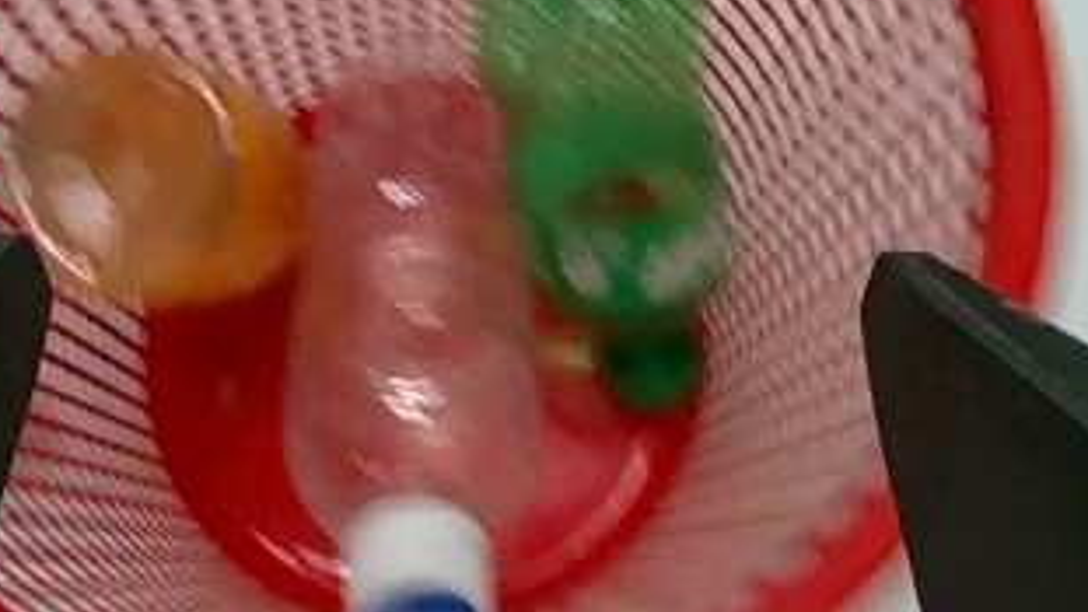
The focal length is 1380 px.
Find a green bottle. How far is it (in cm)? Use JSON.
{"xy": [603, 131], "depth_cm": 36.6}
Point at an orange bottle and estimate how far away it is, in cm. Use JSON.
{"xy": [159, 173], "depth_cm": 33.7}
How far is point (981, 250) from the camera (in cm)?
25.5
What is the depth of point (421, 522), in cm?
30.4
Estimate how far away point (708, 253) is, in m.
0.383
